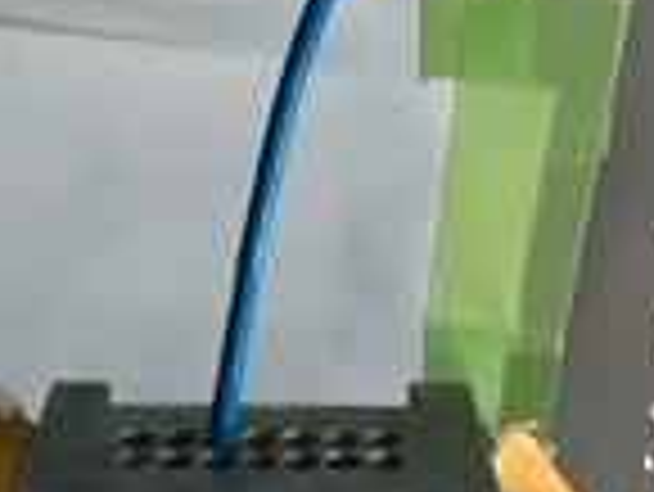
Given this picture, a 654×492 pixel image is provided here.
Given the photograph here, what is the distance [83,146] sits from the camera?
1.311 ft

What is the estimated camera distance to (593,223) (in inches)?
14.98

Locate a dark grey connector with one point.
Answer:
(259, 471)

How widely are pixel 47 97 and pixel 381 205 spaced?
0.10 m

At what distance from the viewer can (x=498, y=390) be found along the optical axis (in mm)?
417

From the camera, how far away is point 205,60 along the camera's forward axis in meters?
0.37

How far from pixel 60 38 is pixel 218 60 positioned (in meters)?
0.05

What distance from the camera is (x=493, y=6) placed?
351 millimetres

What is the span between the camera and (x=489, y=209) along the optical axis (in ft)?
1.26

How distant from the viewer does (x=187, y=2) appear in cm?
36.5

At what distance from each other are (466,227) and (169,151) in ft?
0.29

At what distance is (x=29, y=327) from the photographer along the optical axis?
45.0 cm

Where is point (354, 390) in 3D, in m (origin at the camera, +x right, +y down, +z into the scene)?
(0.009, 0.046, 0.430)

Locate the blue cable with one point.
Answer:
(277, 164)

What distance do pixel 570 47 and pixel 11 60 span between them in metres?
0.16

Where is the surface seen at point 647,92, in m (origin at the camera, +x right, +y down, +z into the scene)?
(0.082, -0.039, 0.357)
